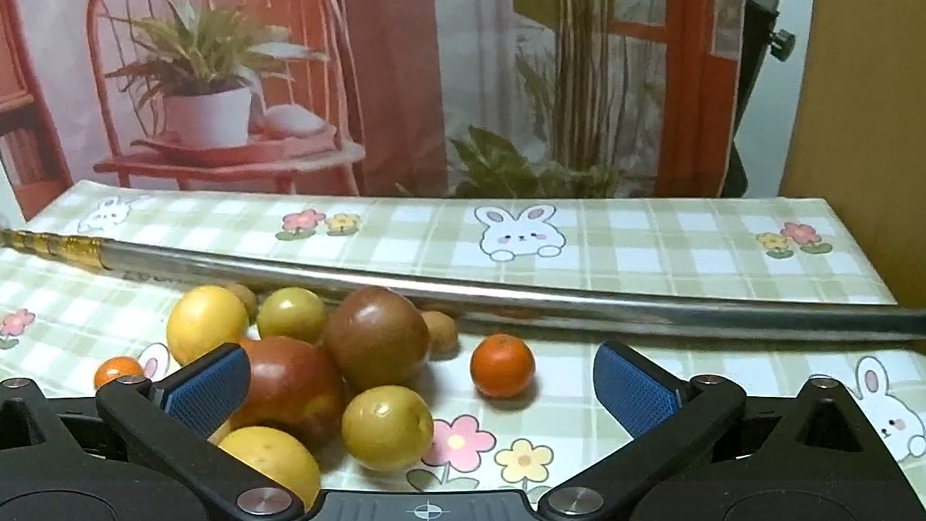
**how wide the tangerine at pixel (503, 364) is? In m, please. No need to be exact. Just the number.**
0.04

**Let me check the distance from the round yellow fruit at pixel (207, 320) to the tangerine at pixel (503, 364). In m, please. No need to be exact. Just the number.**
0.20

